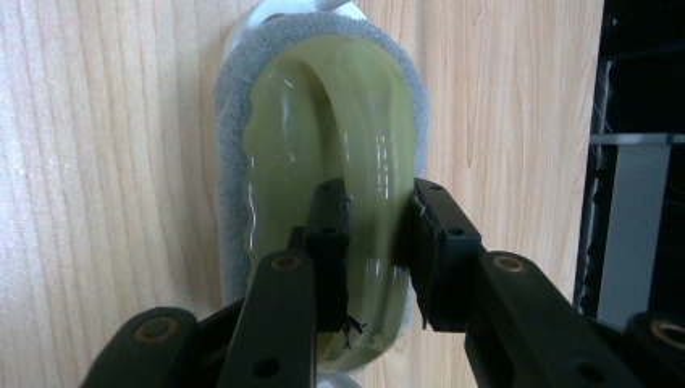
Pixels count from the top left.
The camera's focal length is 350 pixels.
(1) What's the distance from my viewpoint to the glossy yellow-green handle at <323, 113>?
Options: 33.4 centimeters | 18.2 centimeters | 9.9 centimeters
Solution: 9.9 centimeters
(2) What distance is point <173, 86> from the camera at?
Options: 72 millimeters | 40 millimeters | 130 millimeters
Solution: 130 millimeters
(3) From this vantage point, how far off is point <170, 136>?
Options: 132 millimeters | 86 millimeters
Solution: 132 millimeters
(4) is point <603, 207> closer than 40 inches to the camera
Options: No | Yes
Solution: No
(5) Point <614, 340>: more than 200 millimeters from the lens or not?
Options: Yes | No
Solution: No
